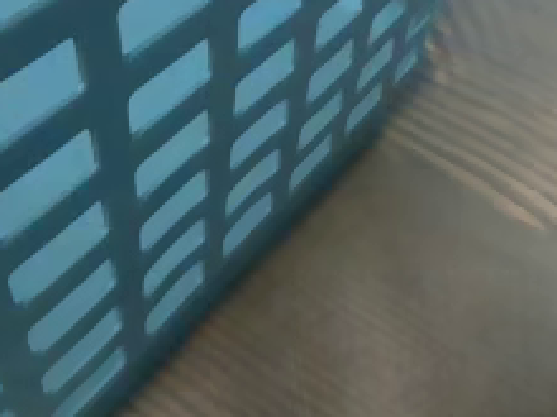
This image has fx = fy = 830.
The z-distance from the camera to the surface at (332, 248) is 0.34 metres.
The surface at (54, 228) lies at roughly 0.18 metres from the camera.
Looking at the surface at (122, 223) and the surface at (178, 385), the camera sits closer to the surface at (122, 223).
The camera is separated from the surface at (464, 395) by 0.29 metres.
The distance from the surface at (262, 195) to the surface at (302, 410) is 0.08 metres.
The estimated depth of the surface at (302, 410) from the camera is 0.29 metres.
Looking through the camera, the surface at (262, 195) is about 0.28 metres away.
